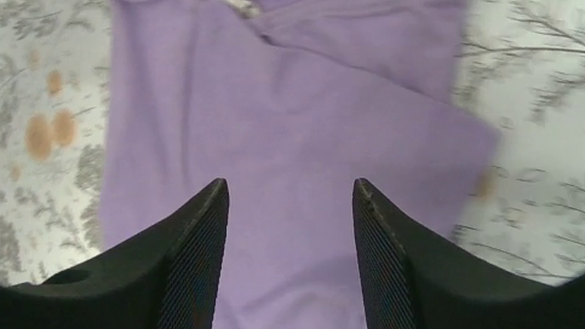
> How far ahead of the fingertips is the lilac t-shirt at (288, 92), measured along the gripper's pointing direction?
3.9 inches
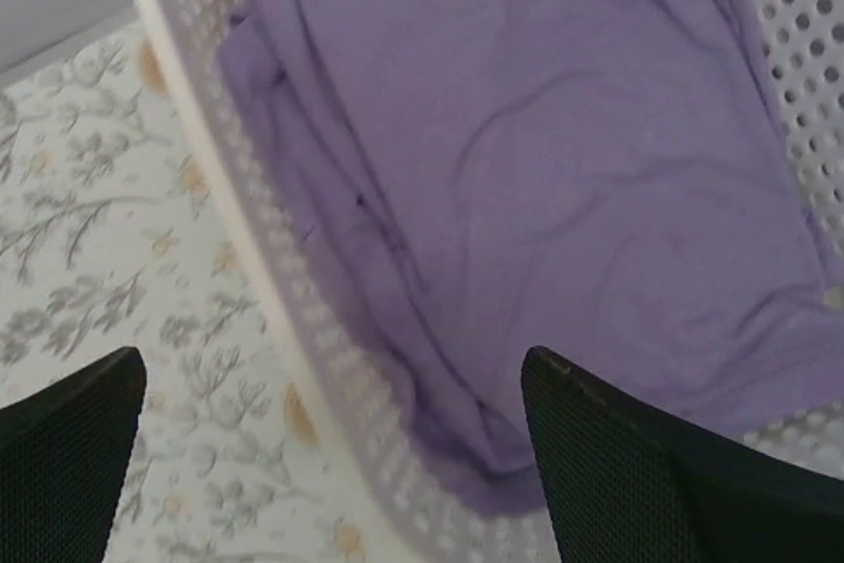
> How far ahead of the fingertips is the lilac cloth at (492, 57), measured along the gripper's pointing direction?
7.4 inches
